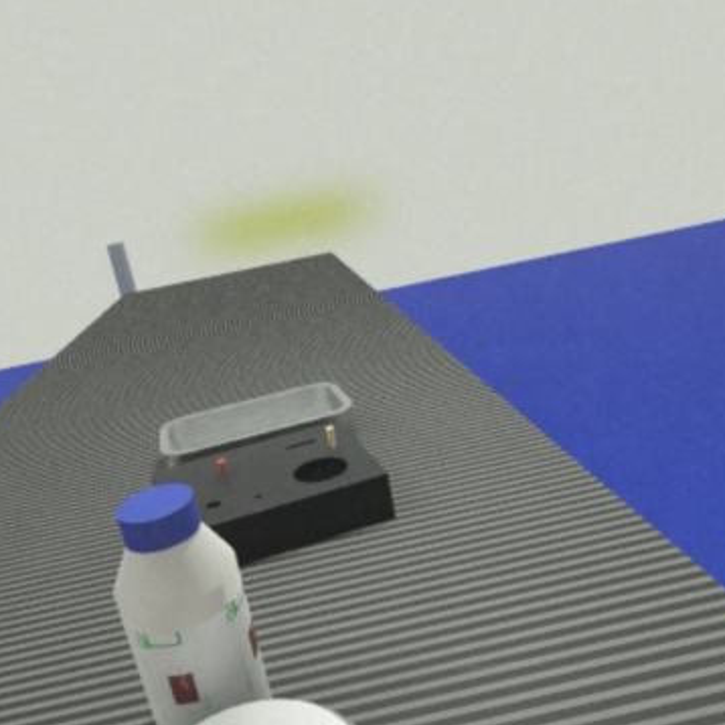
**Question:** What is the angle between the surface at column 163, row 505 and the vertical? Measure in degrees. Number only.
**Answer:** 89

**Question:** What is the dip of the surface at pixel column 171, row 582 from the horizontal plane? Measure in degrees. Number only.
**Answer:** 61

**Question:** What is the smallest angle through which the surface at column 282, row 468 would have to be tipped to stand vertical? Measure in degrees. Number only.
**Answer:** 89

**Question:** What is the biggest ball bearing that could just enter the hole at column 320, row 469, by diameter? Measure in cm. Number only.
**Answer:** 3.6

